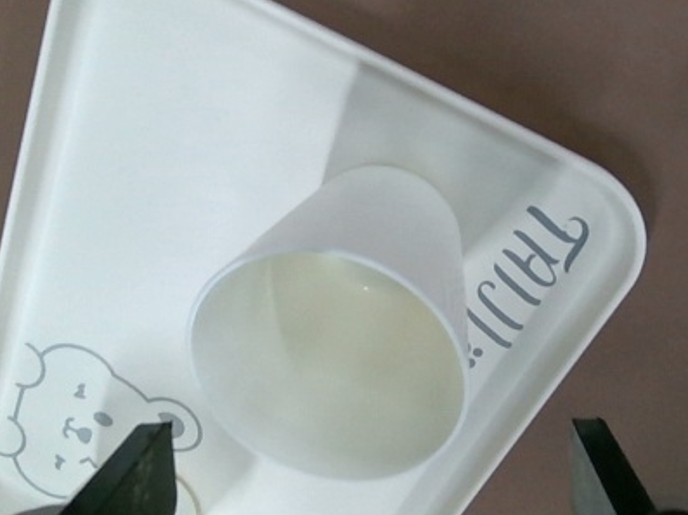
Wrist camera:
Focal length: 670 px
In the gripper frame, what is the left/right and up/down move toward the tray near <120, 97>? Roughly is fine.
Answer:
About 10 centimetres left and 8 centimetres up.
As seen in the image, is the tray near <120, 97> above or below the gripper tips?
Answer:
The tray near <120, 97> appears above the gripper tips in the image.
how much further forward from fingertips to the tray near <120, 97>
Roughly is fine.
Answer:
Approx. 9 centimetres.
